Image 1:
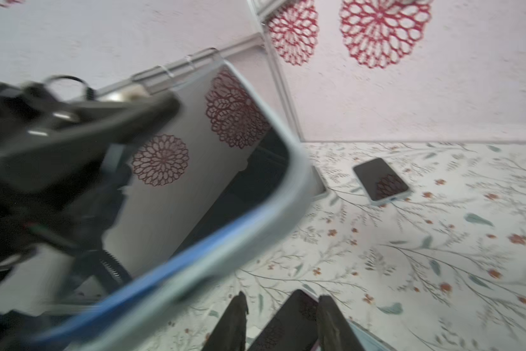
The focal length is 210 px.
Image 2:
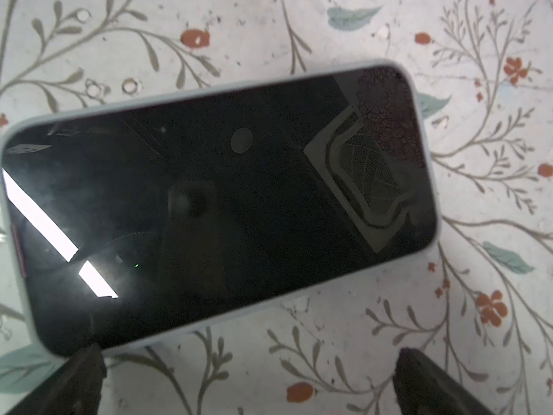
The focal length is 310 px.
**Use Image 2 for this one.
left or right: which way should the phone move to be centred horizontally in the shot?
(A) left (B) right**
B

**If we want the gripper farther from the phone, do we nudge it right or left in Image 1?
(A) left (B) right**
A

